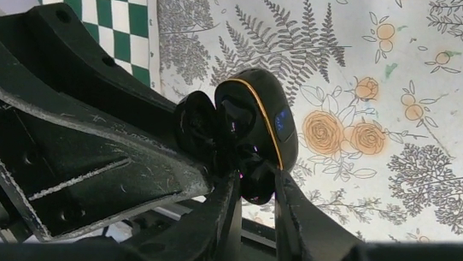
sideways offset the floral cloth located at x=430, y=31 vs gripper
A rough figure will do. right: 0.11 m
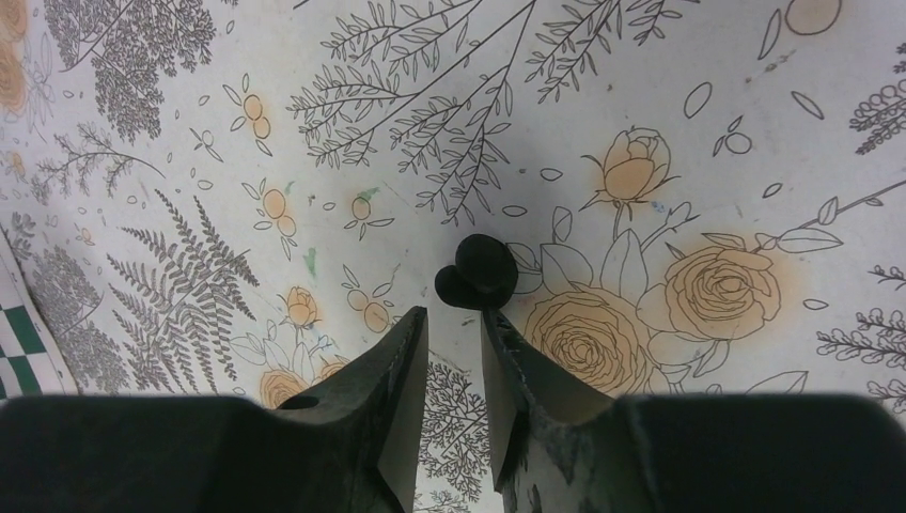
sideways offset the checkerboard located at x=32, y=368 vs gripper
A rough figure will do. left: 0.32 m
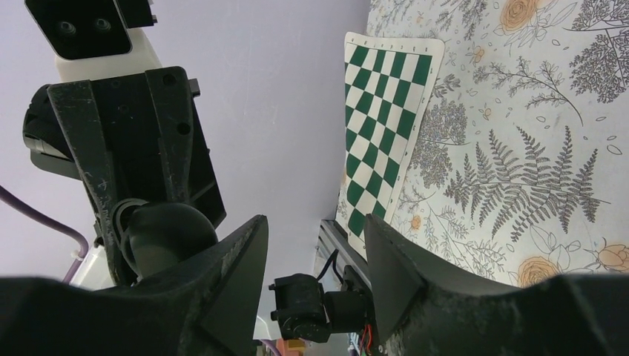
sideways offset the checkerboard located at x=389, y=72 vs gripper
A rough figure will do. right: 0.12 m
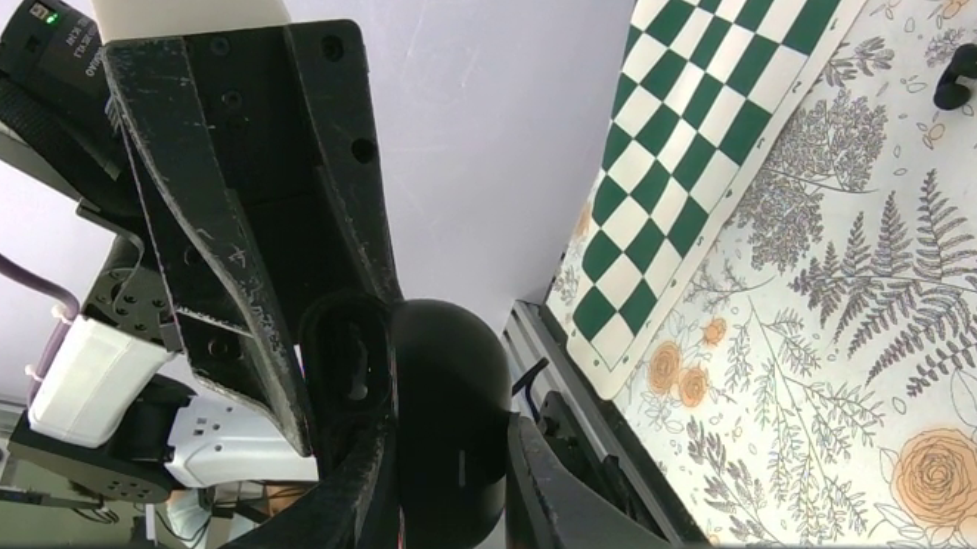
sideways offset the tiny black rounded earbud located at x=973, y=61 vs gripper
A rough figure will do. right: 0.22 m
